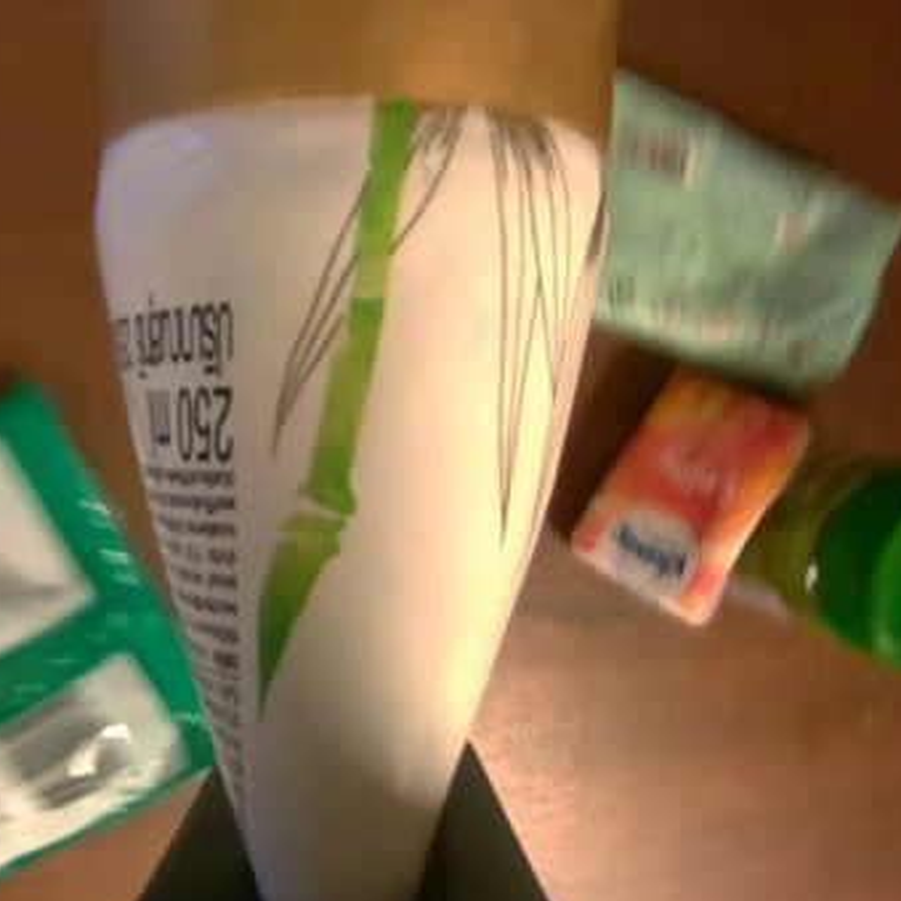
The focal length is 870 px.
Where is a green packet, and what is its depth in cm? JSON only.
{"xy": [750, 243], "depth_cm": 29.3}
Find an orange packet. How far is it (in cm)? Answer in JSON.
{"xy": [697, 479], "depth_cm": 29.1}
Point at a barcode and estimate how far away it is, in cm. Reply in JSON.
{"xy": [70, 748], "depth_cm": 27.1}
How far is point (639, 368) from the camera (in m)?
0.318
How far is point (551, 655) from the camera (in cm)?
33.1
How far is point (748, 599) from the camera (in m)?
0.355
